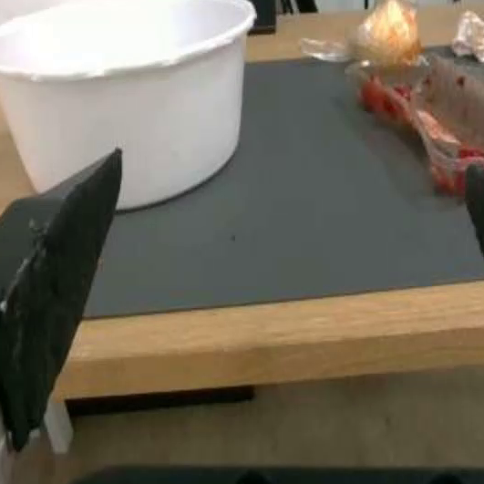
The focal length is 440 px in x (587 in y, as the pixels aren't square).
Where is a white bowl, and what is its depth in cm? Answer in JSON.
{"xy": [134, 73], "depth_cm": 28.4}
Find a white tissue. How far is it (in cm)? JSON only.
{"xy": [480, 38], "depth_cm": 55.2}
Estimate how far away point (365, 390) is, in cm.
119.2
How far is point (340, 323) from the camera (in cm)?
24.4
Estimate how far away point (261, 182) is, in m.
0.359
